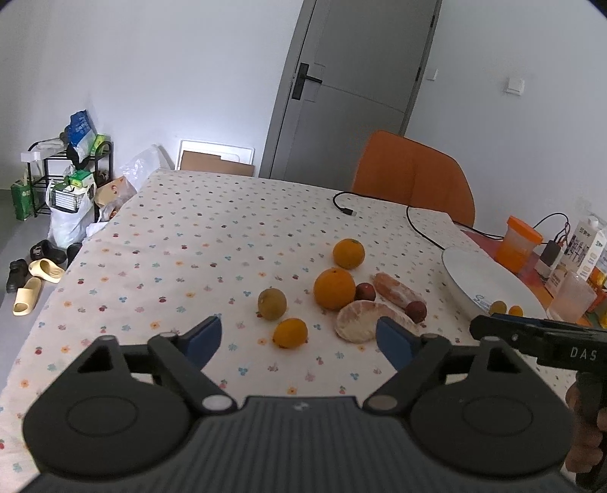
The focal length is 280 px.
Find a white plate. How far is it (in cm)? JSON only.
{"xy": [477, 281], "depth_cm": 39.3}
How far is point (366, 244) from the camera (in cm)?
41.7
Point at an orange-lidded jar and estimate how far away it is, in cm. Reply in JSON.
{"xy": [521, 238], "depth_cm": 48.2}
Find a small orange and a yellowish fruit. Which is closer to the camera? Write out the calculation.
Small orange: pixel (348, 252), depth ≈ 33.6 cm
Yellowish fruit: pixel (289, 334), depth ≈ 21.6 cm
Compare the depths: 21.6 < 33.6
Answer: yellowish fruit
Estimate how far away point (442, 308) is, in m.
0.318
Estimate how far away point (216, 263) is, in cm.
29.2
